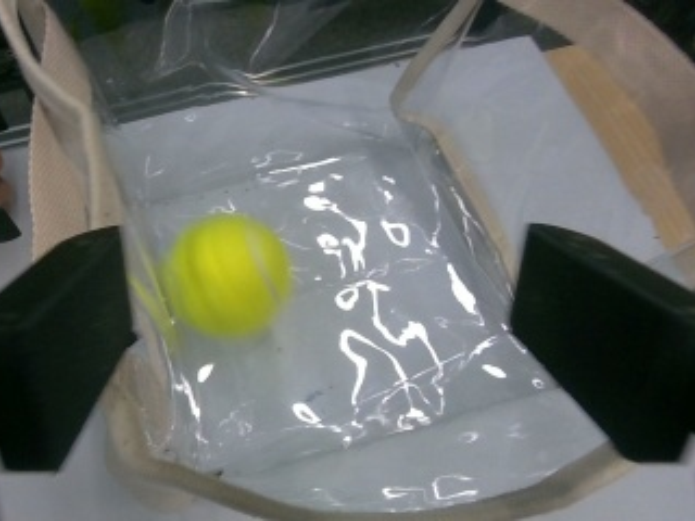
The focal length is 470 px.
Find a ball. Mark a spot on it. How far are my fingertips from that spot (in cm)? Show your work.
Where the fingertips would meet: at (325, 287), depth ≈ 11.2 cm
Ball: at (226, 272), depth ≈ 28.6 cm
Forward = object depth - fingertip depth = 28.6 - 11.2 = 17.4 cm
Right of the fingertips ≈ -4.6 cm
Down from the fingertips ≈ 0.1 cm
Straight-line distance = √(forward² + right² + down²) = √(17.4² + (-4.6)² + 0.1²) = 18.0 cm
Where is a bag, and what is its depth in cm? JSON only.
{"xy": [383, 409], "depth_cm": 29.5}
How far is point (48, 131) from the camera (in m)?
0.172
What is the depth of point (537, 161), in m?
0.353
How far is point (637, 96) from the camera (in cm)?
21.7
